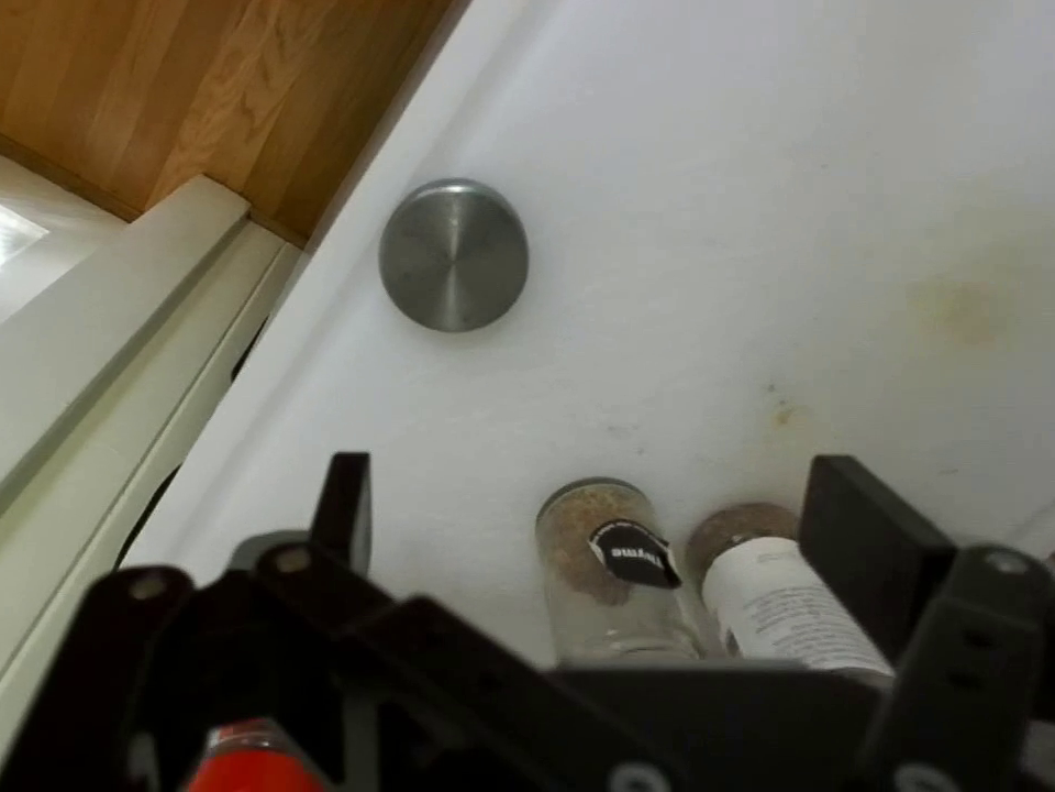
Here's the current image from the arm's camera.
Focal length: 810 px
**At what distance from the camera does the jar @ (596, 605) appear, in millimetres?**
around 212 millimetres

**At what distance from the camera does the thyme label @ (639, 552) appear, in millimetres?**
around 239 millimetres

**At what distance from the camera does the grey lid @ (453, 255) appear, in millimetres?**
around 232 millimetres

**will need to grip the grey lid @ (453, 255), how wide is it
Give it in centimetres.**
around 4.3 centimetres

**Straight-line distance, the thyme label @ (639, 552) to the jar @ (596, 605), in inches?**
around 1.3 inches

